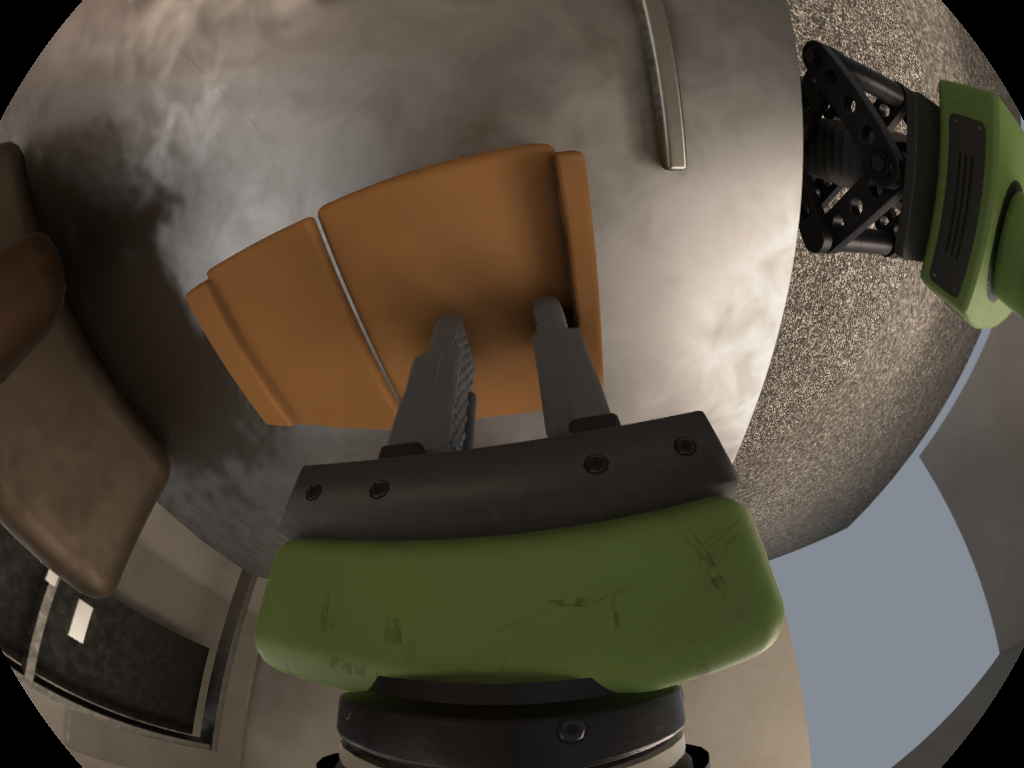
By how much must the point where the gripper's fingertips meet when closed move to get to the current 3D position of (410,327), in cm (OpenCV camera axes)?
(-4.2, -0.3, 0.1)

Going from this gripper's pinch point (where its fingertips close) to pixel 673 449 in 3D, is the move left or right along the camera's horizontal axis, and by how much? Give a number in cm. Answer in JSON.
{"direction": "right", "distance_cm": 3.5}

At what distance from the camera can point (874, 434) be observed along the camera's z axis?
1.646 meters

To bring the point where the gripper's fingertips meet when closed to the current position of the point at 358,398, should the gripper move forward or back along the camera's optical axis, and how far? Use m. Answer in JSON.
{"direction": "forward", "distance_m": 0.028}

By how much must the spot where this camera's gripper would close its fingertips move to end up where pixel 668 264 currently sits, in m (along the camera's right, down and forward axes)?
(0.120, -0.066, 0.076)

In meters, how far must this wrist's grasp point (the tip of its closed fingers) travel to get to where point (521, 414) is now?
0.183

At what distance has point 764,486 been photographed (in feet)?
6.370

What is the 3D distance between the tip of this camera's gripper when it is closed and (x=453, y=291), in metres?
0.028

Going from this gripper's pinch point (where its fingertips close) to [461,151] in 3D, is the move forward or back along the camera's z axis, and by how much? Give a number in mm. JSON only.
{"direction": "forward", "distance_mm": 31}

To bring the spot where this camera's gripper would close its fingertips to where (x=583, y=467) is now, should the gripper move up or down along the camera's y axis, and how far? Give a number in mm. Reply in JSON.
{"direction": "down", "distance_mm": 38}

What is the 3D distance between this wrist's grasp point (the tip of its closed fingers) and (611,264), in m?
0.126

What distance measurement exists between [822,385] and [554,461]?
2101mm

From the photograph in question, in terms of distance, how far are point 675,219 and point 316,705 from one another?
3.047 meters

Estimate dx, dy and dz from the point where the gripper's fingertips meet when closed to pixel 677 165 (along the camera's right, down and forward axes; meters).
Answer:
(0.108, -0.114, 0.018)

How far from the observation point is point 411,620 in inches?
1.68

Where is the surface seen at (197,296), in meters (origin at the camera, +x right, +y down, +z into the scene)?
(-0.188, -0.052, 0.143)

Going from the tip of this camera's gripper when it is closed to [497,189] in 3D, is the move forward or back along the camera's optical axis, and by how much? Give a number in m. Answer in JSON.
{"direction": "back", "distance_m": 0.038}

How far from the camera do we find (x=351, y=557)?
0.053 m

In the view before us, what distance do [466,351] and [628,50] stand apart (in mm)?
210

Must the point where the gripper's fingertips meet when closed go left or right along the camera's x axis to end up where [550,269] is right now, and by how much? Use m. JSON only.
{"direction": "right", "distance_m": 0.020}
